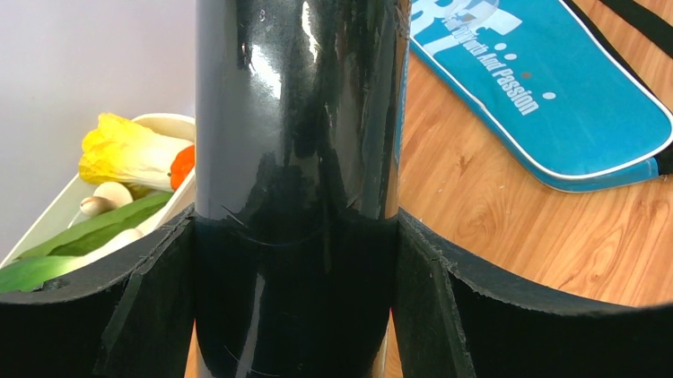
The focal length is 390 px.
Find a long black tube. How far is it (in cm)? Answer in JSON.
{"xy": [304, 6], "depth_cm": 9.3}
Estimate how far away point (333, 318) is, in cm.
10.5
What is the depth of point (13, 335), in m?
0.049
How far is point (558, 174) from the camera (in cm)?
30.9
